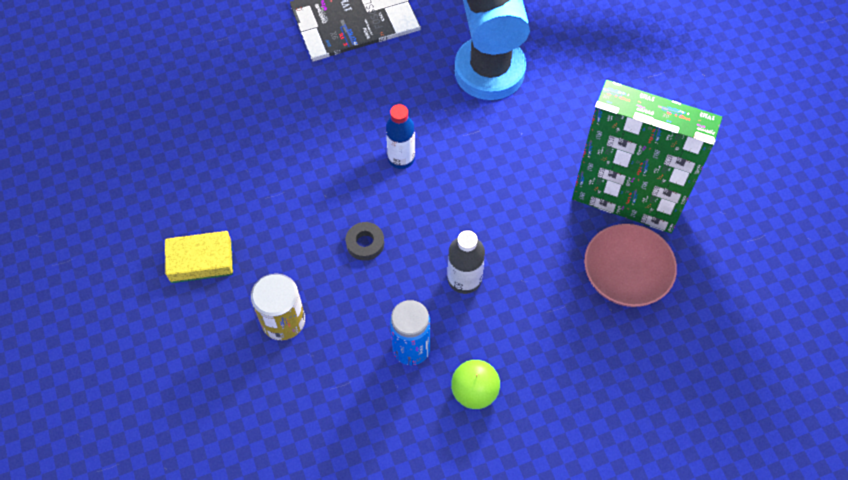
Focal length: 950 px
Looking at the bowl near (630, 265) and the book near (351, 23), the one further back is the book.
Looking at point (336, 18) and the bottle near (465, 263), the one further back is point (336, 18).
Looking at point (358, 224) and point (671, 124), the one further back is point (358, 224).
A string stretched from point (671, 124) to the book near (351, 23) would measure 0.73m.
A string stretched from the bowl near (630, 265) to the box near (643, 155) would measure 0.22m.
